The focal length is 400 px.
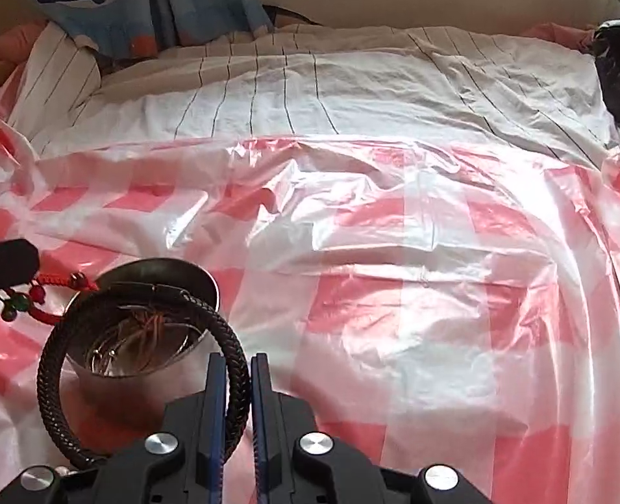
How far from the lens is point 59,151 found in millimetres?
527

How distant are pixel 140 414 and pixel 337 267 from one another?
16.0 cm

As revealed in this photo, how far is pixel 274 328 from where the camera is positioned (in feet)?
0.799

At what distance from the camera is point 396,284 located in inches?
10.14

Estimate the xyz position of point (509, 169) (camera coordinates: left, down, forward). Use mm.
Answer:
(-215, -88, 382)

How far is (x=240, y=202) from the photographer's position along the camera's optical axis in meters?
0.343

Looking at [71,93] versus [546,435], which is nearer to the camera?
[546,435]

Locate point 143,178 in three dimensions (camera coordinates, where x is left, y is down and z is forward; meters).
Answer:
(0.174, -0.080, 0.390)

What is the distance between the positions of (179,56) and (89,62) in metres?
0.196

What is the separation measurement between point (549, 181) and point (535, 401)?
0.854ft

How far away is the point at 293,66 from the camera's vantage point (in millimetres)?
665

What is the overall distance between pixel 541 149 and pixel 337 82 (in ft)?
1.131

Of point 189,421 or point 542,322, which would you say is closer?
point 189,421

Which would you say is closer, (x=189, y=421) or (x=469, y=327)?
(x=189, y=421)

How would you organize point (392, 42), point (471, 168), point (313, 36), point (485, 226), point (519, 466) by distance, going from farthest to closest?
point (313, 36), point (392, 42), point (471, 168), point (485, 226), point (519, 466)

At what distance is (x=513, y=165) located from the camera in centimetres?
38.7

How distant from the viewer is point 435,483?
0.213 feet

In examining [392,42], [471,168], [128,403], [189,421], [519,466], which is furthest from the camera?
[392,42]

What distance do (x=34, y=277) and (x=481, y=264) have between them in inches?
10.41

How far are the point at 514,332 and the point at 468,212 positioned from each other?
13.2cm

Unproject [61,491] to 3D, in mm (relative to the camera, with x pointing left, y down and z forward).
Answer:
(43, 44, 52)

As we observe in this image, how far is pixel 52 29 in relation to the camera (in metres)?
0.618

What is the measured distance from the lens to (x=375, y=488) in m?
0.064
